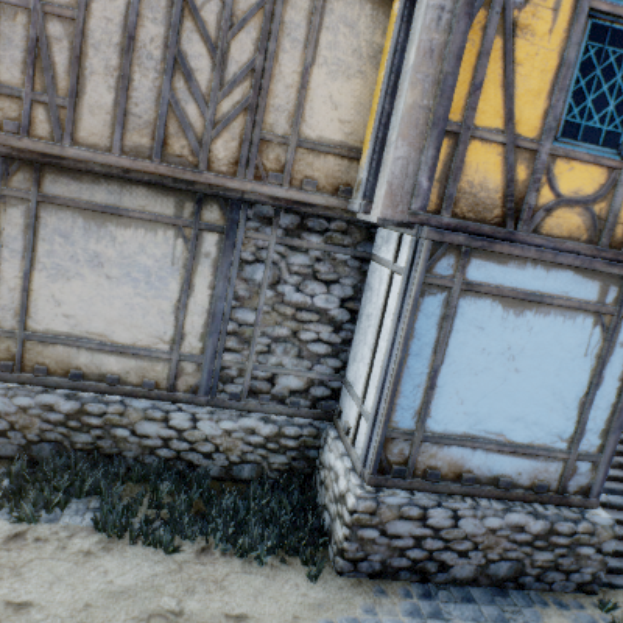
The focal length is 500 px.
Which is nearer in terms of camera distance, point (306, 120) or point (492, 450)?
point (306, 120)

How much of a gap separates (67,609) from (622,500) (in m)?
7.31

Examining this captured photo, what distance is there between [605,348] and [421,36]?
13.2ft

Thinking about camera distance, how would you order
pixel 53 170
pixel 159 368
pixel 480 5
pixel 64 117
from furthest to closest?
pixel 159 368, pixel 53 170, pixel 64 117, pixel 480 5

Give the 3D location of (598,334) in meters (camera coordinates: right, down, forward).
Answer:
(3.28, 0.24, 5.95)

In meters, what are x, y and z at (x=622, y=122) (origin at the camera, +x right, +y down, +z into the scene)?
(3.31, -2.04, 5.44)

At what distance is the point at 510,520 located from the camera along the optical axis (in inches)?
239

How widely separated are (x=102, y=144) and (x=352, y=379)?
14.1ft

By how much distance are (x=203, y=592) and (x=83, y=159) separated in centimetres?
475

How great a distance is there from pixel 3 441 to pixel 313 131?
18.4 feet

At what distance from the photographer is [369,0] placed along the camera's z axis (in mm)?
5481

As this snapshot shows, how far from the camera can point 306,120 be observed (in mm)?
5684

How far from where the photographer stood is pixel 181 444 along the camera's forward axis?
683 cm

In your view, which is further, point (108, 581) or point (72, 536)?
point (72, 536)

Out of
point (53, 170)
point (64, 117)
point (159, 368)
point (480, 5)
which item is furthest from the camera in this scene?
point (159, 368)

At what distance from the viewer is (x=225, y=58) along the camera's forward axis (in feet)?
17.6

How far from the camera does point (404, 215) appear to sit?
17.3 ft

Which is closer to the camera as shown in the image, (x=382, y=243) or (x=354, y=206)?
(x=354, y=206)

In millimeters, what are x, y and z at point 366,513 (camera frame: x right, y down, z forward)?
(592, 2208, 5683)

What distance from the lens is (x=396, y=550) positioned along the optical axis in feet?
19.3

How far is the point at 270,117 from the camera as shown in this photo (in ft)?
18.4

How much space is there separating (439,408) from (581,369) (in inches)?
68.5

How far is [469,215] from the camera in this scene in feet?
17.7
